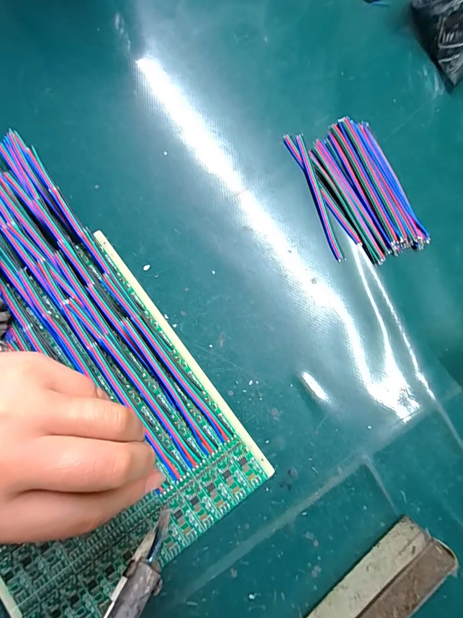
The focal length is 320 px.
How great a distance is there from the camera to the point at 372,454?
19.6cm

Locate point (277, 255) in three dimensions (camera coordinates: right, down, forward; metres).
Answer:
(0.032, -0.037, 0.220)

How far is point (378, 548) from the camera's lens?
184 mm

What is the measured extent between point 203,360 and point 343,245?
12.5 centimetres

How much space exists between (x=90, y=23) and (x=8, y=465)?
1.057 ft

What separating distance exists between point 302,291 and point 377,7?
0.25m

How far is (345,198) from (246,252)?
8.2 cm

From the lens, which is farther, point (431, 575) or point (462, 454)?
point (462, 454)

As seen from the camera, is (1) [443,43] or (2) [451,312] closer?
(2) [451,312]

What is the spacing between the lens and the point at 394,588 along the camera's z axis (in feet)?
0.53

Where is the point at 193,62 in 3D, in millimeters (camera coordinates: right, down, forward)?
(-30, -194, 249)

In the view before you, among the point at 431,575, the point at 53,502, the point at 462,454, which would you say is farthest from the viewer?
the point at 462,454

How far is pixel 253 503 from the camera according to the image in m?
0.19

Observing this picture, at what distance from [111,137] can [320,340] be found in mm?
213

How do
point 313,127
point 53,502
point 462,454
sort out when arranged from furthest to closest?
point 313,127 → point 462,454 → point 53,502

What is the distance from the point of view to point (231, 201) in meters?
0.22

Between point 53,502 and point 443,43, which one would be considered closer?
point 53,502

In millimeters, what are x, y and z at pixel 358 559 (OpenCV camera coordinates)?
(75, 148, 186)

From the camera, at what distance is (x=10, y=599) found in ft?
0.59

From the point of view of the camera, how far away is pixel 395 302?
0.21 meters

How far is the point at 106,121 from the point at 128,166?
4.3cm

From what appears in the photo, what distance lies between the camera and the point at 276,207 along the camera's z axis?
0.23 meters

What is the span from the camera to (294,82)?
245mm
